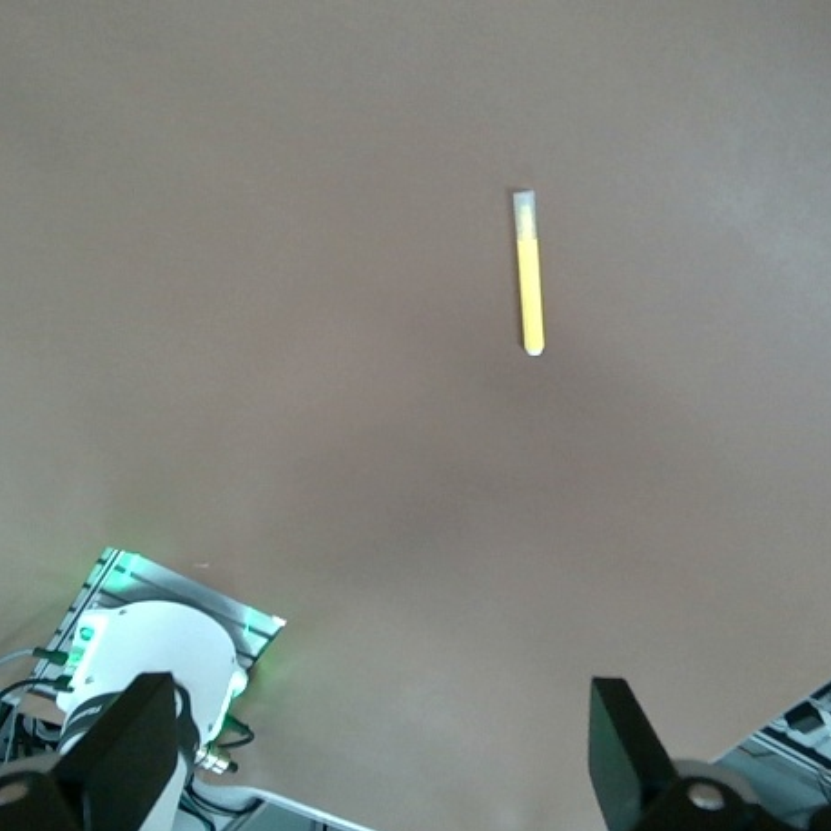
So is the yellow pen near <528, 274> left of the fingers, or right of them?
right
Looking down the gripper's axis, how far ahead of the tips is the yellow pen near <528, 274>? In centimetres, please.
41.1
